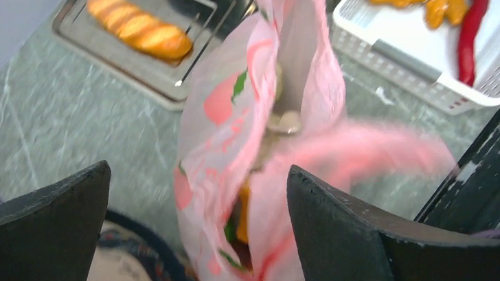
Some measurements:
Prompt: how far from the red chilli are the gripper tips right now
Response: 42.5 cm.

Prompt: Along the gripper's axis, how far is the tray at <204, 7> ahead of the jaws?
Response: About 41.4 cm.

